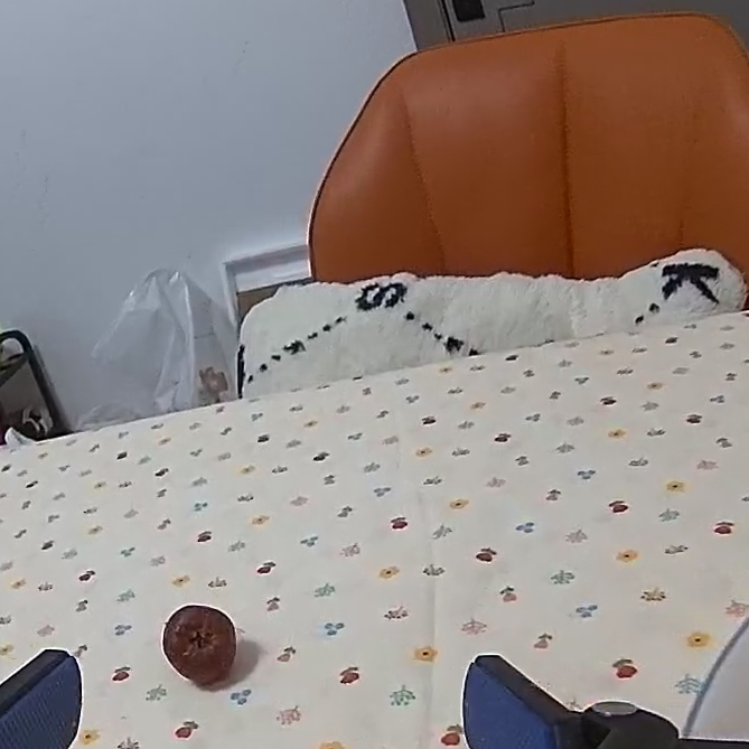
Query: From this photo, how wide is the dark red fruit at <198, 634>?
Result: ~0.025 meters.
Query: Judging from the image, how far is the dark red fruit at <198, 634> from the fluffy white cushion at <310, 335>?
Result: ~0.496 meters.
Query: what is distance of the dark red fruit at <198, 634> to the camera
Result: ~0.274 meters.
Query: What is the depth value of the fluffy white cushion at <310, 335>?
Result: ~0.735 meters.
